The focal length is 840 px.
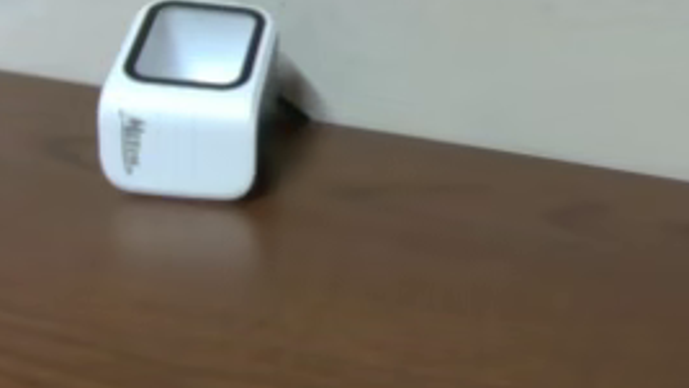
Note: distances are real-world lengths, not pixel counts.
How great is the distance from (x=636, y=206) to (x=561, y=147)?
8.2cm

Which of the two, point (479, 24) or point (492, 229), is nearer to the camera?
point (492, 229)

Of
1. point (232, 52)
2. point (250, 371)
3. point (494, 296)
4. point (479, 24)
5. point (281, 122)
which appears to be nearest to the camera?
point (250, 371)

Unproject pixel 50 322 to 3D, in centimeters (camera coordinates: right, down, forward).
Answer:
(-13.0, 5.9, 41.0)

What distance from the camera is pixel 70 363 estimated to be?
15.10 inches

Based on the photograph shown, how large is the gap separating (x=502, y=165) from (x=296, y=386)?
0.905 feet

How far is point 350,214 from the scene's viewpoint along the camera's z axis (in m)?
0.51

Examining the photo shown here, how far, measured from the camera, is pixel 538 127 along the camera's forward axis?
602mm

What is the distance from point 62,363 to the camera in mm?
384

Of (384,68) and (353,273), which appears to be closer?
(353,273)

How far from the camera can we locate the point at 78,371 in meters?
0.38

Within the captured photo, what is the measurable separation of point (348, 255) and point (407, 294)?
0.157 ft

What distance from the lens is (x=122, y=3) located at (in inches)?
25.51

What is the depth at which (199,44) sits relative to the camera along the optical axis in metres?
0.54

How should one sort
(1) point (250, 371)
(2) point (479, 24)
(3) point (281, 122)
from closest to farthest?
(1) point (250, 371), (2) point (479, 24), (3) point (281, 122)

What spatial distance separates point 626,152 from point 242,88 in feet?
0.90

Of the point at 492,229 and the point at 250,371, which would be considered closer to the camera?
the point at 250,371

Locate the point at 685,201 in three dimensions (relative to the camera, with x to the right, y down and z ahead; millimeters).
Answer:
(237, 4, 551)

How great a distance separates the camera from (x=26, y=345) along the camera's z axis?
1.294ft

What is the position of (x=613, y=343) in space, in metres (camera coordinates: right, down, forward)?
(0.136, 0.075, 0.403)

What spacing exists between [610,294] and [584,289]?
1.5 centimetres

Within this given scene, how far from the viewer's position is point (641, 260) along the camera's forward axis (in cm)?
47.7

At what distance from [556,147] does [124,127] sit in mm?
292
